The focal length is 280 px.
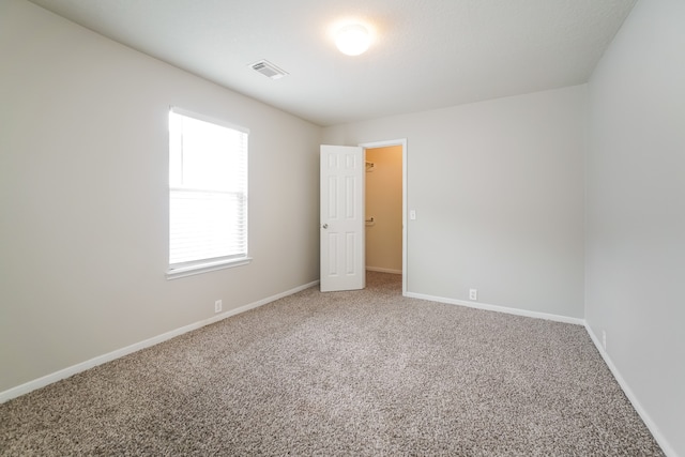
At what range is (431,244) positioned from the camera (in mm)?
3834

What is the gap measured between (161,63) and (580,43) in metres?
3.55

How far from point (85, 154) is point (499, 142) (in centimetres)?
401

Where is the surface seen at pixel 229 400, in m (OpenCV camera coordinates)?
(-0.70, 1.07, 1.76)

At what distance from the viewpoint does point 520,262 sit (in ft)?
10.7

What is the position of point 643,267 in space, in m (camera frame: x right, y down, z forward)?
(1.78, 0.23, 1.67)

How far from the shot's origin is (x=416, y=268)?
3943 mm

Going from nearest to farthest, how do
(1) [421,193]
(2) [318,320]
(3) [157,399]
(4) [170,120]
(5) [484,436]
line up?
(5) [484,436]
(3) [157,399]
(4) [170,120]
(2) [318,320]
(1) [421,193]

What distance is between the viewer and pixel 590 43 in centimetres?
223

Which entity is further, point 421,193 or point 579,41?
point 421,193

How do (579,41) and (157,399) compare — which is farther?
(579,41)

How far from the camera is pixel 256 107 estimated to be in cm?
347

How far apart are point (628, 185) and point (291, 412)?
8.56 feet

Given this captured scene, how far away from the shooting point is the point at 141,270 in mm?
2443

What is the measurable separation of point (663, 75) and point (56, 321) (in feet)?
13.1

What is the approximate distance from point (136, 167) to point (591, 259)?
426cm

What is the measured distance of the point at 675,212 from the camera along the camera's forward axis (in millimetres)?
1373

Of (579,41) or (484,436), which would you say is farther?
(579,41)

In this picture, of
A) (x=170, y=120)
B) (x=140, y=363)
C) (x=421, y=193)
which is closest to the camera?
(x=140, y=363)

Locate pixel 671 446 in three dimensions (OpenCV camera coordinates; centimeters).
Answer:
(155, 103, 133)

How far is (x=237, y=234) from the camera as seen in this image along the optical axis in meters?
3.34

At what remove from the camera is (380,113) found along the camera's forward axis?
3965 millimetres

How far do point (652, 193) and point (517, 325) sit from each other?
182 centimetres
